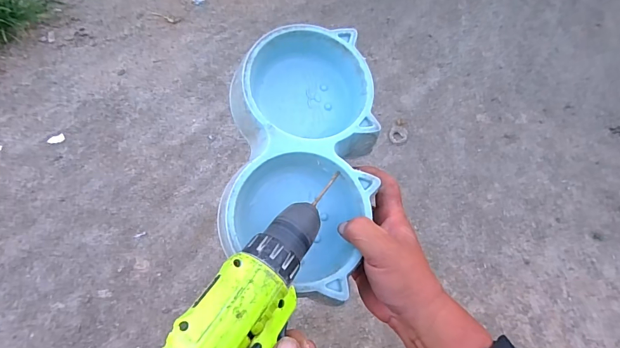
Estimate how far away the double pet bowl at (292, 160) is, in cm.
34.8
